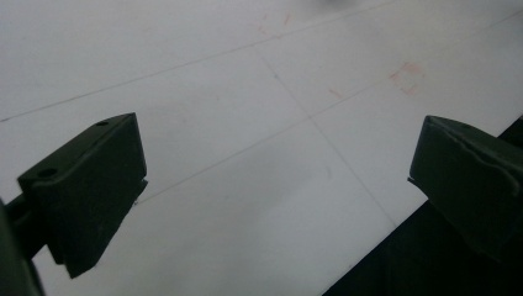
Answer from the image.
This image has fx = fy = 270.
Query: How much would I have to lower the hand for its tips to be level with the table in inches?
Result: 3.4 inches
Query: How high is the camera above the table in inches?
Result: 7.0 inches
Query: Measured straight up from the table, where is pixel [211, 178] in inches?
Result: 0.0 inches
